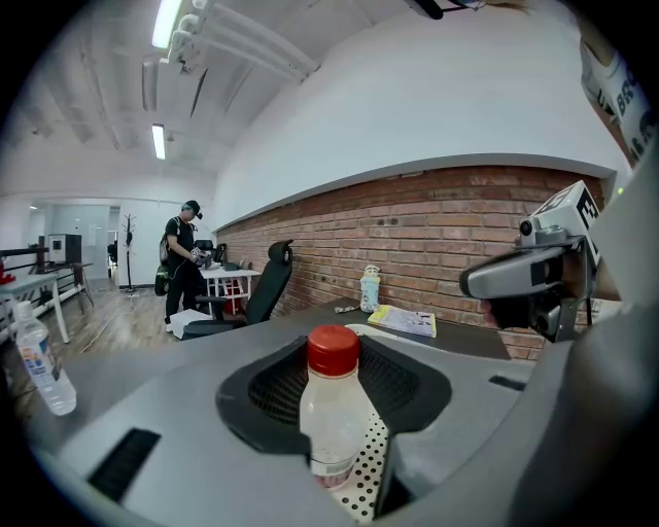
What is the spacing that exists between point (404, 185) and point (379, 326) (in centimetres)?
66.6

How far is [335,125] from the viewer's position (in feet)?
2.58

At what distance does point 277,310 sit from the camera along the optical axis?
1.46 metres

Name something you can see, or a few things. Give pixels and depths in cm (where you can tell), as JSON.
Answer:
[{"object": "office chair", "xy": [266, 288], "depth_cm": 99.3}, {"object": "bottle", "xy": [330, 413]}]

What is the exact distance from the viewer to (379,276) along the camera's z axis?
2.592 feet

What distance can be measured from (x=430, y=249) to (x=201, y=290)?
2.82m

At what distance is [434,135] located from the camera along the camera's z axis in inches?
18.10

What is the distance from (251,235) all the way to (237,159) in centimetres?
153.5

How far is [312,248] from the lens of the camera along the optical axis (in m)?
1.12

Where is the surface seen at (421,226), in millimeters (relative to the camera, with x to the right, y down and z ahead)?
(419, -160, 649)

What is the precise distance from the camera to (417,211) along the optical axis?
25.85 inches

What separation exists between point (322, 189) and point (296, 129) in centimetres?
69.3

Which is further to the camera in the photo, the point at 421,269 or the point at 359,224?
the point at 359,224

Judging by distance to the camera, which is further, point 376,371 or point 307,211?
point 307,211

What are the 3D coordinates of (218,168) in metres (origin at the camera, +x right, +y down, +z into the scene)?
(-2.920, -2.451, 3.202)

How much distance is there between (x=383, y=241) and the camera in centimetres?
77.4

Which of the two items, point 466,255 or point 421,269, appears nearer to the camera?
point 466,255

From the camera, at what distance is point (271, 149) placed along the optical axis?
131.1cm
